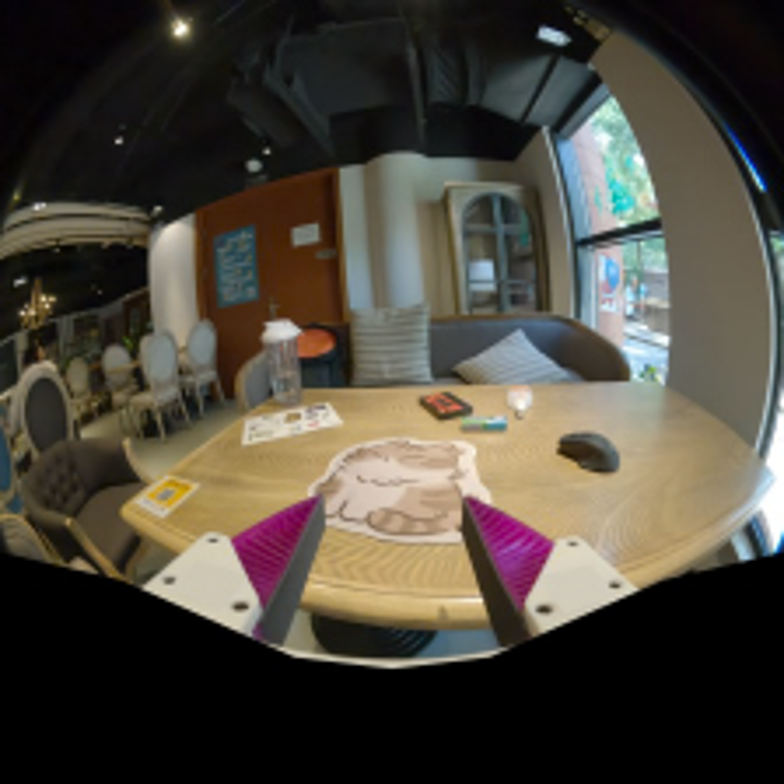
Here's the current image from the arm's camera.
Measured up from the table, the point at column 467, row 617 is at 0.0 centimetres.
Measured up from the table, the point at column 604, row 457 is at 1.6 centimetres.
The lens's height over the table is 23.5 centimetres.
